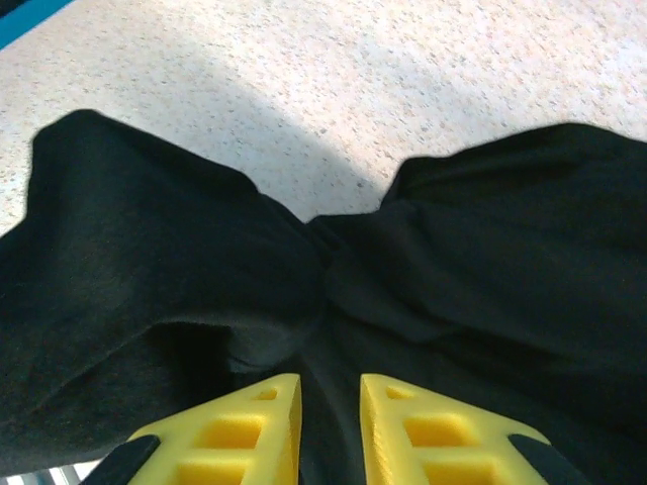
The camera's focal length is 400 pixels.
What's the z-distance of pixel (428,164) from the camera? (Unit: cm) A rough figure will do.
29cm.
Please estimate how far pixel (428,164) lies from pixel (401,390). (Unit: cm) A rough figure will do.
24cm.
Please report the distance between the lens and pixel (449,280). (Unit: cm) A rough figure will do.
21cm.
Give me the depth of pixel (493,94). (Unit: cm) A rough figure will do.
33cm.
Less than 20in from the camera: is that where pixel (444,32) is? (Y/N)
Y.
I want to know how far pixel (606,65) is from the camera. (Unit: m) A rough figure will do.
0.32m.
